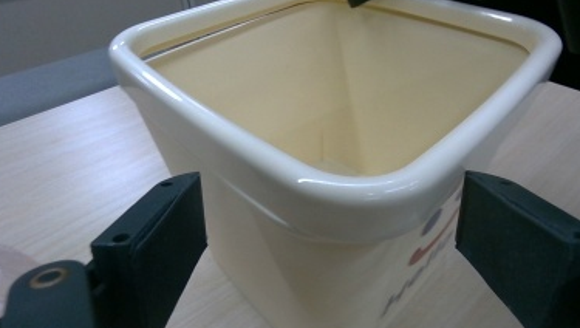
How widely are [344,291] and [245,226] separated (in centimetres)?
5.2

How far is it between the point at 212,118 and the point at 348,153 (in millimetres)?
206

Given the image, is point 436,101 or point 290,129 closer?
point 436,101

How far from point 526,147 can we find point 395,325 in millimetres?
234

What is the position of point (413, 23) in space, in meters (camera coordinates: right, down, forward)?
(0.076, -0.086, 0.203)

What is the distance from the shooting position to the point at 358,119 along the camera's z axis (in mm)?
272

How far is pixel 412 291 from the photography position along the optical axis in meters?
0.204

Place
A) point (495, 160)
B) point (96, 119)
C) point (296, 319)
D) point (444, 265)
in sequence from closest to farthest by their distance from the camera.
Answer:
point (296, 319) → point (444, 265) → point (495, 160) → point (96, 119)

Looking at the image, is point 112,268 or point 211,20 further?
point 211,20

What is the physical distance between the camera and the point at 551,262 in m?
0.062

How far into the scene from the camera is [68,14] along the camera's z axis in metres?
1.374

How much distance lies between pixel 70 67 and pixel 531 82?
8.557ft

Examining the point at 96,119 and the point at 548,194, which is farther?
the point at 96,119

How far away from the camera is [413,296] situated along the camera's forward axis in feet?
0.720

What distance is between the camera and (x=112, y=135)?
1.280 ft

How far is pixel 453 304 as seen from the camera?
0.703ft

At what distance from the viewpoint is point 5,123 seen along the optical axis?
1.725 metres

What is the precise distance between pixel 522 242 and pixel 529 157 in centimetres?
30.2

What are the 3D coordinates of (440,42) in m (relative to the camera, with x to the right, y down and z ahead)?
(0.090, -0.073, 0.197)

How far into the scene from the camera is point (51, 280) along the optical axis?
60 mm

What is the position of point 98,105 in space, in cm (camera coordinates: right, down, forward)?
(-24.8, -7.5, 44.4)

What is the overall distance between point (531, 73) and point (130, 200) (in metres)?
0.309

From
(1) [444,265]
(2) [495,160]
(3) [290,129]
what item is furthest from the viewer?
(2) [495,160]
